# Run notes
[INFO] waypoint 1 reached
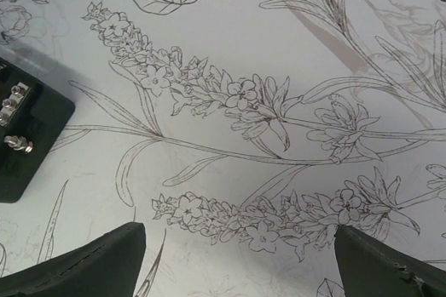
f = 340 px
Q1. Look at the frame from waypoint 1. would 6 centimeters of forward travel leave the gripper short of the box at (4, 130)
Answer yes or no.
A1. yes

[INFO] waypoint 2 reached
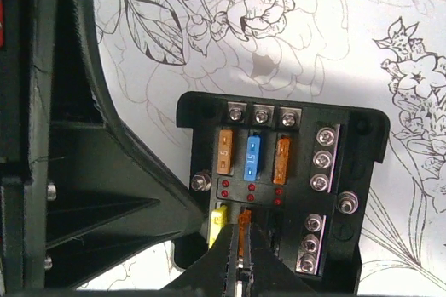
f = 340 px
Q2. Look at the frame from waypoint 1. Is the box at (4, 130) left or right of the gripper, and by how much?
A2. 14.6 centimeters to the left

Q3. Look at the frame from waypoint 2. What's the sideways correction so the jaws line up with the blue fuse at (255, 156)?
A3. 1.0 centimeters to the right

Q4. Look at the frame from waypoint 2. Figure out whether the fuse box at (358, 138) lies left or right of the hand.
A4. right

